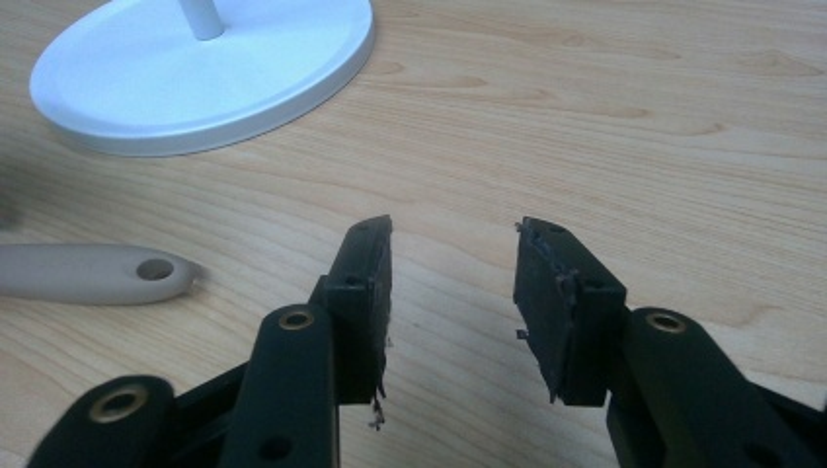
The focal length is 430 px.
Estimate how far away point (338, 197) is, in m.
0.191
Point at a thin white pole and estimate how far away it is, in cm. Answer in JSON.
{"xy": [211, 24], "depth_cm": 26.3}
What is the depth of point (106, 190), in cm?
20.4
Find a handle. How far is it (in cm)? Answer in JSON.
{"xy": [77, 273], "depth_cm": 15.7}
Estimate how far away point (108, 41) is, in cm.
27.5
